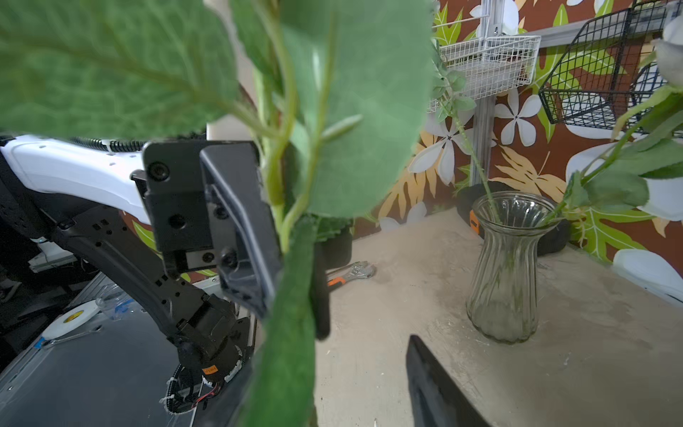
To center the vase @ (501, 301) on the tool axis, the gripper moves 23.7 cm to the right and 18.0 cm down.
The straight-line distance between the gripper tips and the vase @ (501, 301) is 36.0 cm.
